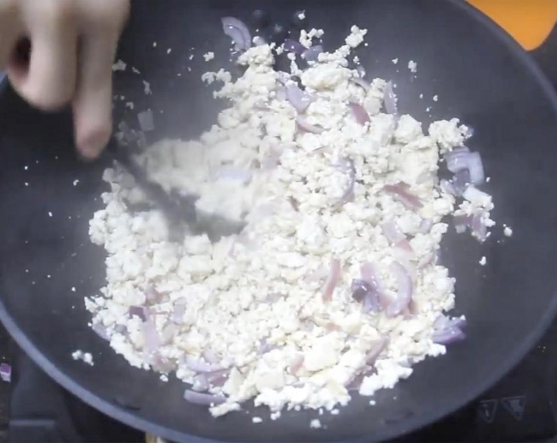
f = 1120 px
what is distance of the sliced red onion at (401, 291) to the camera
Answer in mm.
622

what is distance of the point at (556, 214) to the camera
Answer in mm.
609

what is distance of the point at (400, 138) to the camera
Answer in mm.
668

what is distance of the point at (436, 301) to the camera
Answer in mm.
622

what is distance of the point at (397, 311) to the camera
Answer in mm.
616

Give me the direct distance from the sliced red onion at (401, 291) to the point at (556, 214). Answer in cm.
9.4

